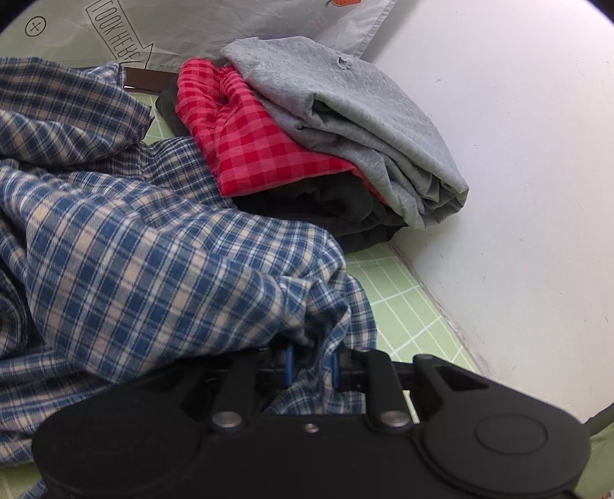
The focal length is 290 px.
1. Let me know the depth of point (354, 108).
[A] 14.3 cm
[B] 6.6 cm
A
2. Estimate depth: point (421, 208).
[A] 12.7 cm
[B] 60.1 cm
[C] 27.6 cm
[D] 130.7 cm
C
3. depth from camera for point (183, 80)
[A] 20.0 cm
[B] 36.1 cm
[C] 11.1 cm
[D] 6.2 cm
A
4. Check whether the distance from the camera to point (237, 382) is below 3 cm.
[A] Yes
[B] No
B
